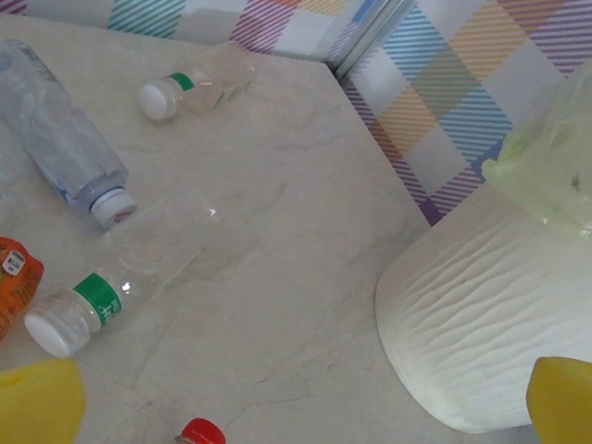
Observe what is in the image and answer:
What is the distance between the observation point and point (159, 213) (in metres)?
0.358

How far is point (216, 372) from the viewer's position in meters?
0.368

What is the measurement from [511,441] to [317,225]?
333 millimetres

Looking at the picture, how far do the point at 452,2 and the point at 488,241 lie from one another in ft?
1.570

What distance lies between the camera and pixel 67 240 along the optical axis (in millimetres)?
361

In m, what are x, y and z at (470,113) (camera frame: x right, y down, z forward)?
(0.270, -0.167, 0.679)

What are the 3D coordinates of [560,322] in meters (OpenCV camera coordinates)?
(0.198, 0.075, 0.328)

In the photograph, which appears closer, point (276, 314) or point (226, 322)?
point (226, 322)

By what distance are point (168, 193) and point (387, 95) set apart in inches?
19.17

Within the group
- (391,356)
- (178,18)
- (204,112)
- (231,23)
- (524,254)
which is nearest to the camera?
(524,254)

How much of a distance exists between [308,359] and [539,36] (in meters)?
0.529

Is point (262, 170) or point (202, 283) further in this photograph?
point (262, 170)

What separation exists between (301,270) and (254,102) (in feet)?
0.838

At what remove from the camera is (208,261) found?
423 millimetres

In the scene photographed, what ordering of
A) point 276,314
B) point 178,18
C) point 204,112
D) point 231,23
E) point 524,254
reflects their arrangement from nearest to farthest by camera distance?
1. point 524,254
2. point 276,314
3. point 204,112
4. point 178,18
5. point 231,23

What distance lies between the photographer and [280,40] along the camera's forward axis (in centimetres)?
70.0

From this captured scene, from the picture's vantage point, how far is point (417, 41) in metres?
0.726

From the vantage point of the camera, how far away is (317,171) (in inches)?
23.44

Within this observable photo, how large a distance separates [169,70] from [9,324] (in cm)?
37.0

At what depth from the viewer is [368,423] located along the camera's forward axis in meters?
0.419

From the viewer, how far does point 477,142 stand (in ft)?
2.221

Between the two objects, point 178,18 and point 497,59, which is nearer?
point 178,18

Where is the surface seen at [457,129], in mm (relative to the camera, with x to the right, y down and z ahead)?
(257, -146, 697)
